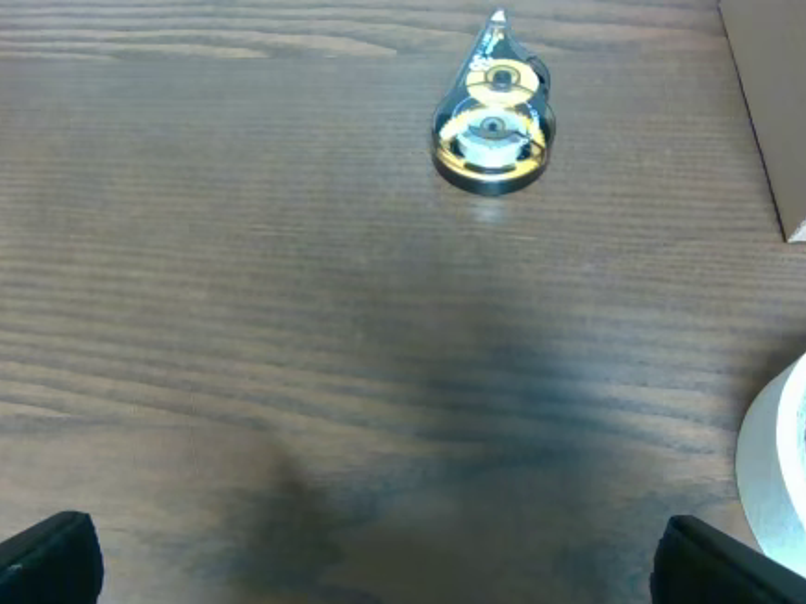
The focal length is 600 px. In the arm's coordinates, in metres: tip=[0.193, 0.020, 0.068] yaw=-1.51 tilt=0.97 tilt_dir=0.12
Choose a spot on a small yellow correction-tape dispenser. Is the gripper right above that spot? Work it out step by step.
Small yellow correction-tape dispenser: at (493, 128)
Where the gripper would land: (393, 599)
Offset right in the picture: about 0.041 m
Offset up in the picture: about 0.161 m
Picture right, in the arm's axes = (cos(yaw), sin(yaw)) = (cos(-1.51), sin(-1.51)) = (0.061, -0.998)
Picture up, in the arm's axes = (-sin(yaw), cos(yaw)) = (0.998, 0.061)
Move = offset right * picture right + offset up * picture up = 0.041 * (0.061, -0.998) + 0.161 * (0.998, 0.061) = (0.163, -0.031) m
New position = tip + move = (0.193, 0.020) + (0.163, -0.031) = (0.356, -0.011) m
Distance to move = sqrt(0.163^2 + (-0.031)^2) = 0.166 m
Lined up (within 0.02 m)? 0.166 >= 0.02, so no
